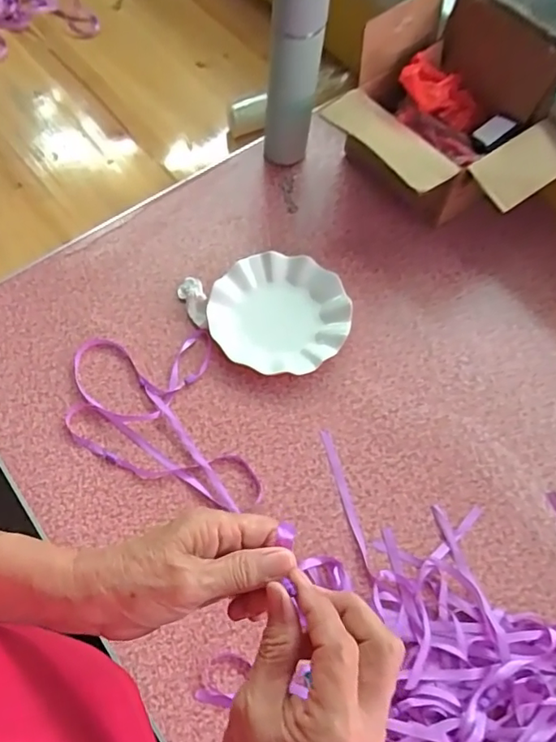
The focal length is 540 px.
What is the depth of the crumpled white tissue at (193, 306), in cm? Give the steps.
Endpoints: (185, 278), (204, 329)
True size ≈ 7.5 cm
Size in the image = √((204 - 185)² + (329 - 278)²) = 54 px
Distance from the camera = focal length × true size / size in the image = 540 × 7.5 / 54 = 75.0 cm
